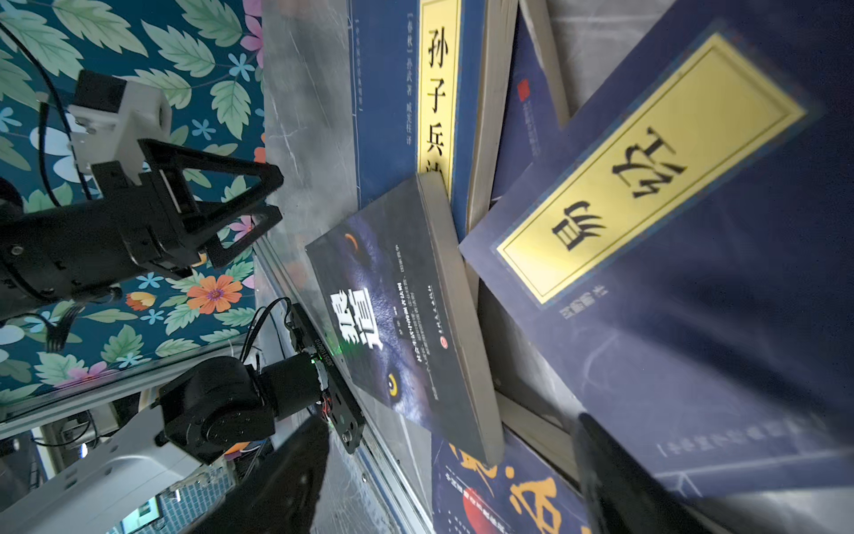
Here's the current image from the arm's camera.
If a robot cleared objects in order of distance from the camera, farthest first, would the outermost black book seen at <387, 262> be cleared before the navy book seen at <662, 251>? yes
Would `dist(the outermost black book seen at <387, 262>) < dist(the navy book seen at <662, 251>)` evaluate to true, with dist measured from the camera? no
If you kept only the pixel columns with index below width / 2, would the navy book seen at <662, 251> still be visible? no
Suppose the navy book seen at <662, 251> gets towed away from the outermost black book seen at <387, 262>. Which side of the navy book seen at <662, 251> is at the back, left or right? left
